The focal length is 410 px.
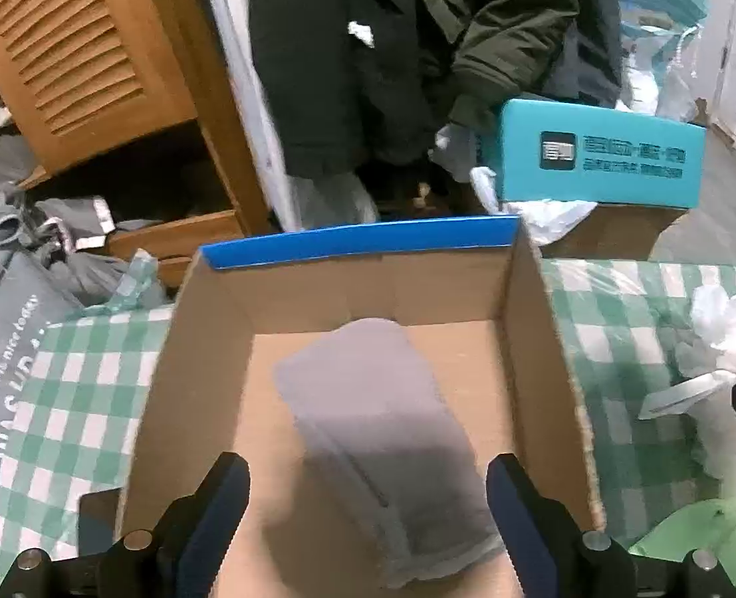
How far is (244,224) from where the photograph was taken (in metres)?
0.754

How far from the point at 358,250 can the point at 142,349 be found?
0.840 ft

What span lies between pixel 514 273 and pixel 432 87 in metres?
0.413

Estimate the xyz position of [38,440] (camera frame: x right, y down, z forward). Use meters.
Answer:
(-0.355, 0.137, 0.312)

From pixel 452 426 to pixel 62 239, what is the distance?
2.926 ft

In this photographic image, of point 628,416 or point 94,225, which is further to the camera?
point 94,225

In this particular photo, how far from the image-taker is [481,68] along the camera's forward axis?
42.0 centimetres

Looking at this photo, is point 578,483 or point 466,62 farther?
point 466,62

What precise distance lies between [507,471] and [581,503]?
0.276 ft

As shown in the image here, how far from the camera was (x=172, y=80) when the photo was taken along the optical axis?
516 mm

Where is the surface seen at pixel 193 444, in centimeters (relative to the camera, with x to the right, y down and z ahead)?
(-11.5, 9.2, 23.6)

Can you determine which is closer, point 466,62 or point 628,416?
point 628,416

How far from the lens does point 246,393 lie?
31.9 cm

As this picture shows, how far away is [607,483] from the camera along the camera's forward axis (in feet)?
0.714

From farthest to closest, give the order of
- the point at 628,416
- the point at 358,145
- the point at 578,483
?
the point at 358,145, the point at 628,416, the point at 578,483

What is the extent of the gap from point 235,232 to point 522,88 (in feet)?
1.876

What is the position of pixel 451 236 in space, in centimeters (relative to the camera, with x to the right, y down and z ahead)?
(5.3, -4.1, 25.5)

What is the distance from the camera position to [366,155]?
548 mm

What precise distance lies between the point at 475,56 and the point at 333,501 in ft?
1.623

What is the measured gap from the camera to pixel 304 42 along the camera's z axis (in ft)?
1.412

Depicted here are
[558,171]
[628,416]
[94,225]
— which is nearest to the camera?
[628,416]

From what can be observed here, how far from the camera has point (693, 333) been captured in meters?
0.247

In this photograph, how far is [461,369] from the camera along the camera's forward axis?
30.4cm
